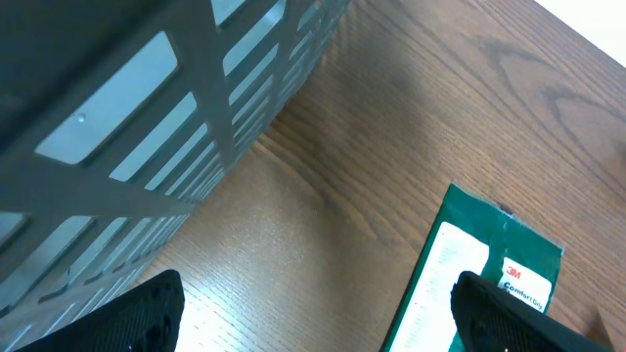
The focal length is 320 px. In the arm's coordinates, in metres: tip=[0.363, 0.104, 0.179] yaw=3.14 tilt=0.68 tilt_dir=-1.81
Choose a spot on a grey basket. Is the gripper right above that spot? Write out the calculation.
Grey basket: at (127, 133)
Spot straight below the gripper: (272, 258)
Gap right in the image: about -0.042 m
Gap up in the image: about 0.034 m
Image right, in the arm's axes = (cos(yaw), sin(yaw)) = (cos(3.14), sin(3.14)) = (-1.000, 0.002)
Image up, in the arm's axes = (-sin(yaw), cos(yaw)) = (-0.002, -1.000)
Move = gap right * image right + gap up * image up = -0.042 * (-1.000, 0.002) + 0.034 * (-0.002, -1.000) = (0.042, -0.034) m
Goal = tip + move = (0.363, 0.104) + (0.042, -0.034) = (0.405, 0.070) m
Distance to move = sqrt(0.042^2 + (-0.034)^2) = 0.054 m
Lined up (within 0.02 m)? 0.054 >= 0.02, so no
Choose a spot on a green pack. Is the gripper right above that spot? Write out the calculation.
Green pack: at (481, 242)
Spot straight below the gripper: (272, 258)
Gap right in the image: about 0.198 m
Gap up in the image: about 0.015 m
Image right, in the arm's axes = (cos(yaw), sin(yaw)) = (cos(3.14), sin(3.14)) = (-1.000, 0.002)
Image up, in the arm's axes = (-sin(yaw), cos(yaw)) = (-0.002, -1.000)
Move = gap right * image right + gap up * image up = 0.198 * (-1.000, 0.002) + 0.015 * (-0.002, -1.000) = (-0.198, -0.015) m
Goal = tip + move = (0.363, 0.104) + (-0.198, -0.015) = (0.165, 0.089) m
Distance to move = sqrt((-0.198)^2 + (-0.015)^2) = 0.199 m
Lined up (within 0.02 m)? 0.199 >= 0.02, so no
